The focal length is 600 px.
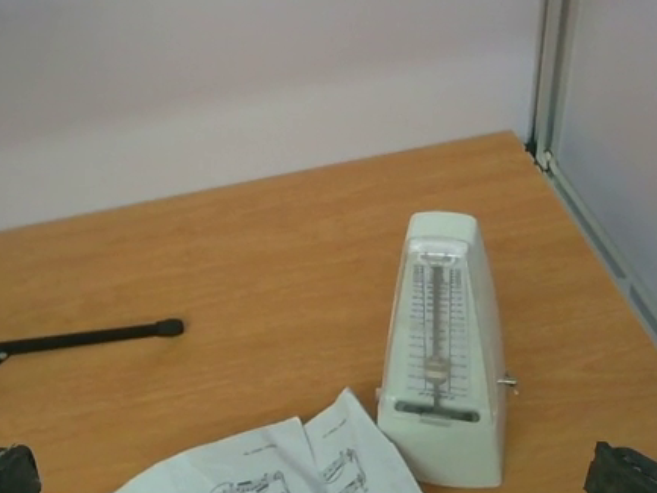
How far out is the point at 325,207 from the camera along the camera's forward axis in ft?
2.282

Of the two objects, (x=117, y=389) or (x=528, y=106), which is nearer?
(x=117, y=389)

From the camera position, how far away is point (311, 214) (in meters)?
0.689

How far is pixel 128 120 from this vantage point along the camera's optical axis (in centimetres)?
68.6

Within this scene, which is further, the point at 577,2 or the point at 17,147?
the point at 17,147

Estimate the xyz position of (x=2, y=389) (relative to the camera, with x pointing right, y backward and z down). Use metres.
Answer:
(-0.315, -0.557, 0.138)

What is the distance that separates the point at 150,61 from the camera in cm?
64.7

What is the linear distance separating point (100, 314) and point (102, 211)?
0.191 meters

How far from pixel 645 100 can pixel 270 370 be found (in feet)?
1.357

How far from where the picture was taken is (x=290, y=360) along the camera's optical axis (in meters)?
0.537

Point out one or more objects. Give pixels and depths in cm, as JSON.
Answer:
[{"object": "pale metronome", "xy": [440, 349], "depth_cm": 37.2}]

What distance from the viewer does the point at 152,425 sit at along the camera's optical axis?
504 millimetres

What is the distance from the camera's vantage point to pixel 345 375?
0.516 meters

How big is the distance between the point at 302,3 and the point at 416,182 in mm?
234

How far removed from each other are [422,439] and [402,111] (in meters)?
0.433

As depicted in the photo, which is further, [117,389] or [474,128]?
[474,128]

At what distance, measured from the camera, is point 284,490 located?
1.378 feet

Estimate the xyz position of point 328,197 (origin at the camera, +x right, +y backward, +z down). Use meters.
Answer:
(0.000, -0.707, -0.057)
